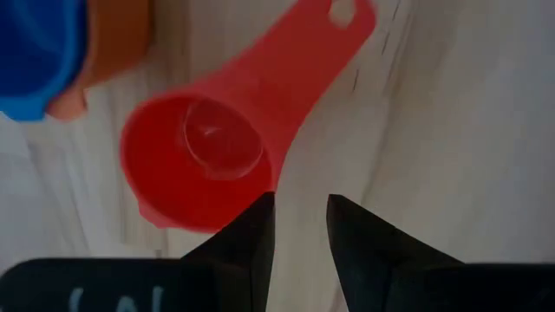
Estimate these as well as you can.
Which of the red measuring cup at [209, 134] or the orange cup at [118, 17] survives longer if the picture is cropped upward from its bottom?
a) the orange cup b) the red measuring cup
a)

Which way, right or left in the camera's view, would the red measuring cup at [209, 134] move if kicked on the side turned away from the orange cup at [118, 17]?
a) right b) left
b)

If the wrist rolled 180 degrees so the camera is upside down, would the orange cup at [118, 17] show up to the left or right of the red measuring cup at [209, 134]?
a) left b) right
b)

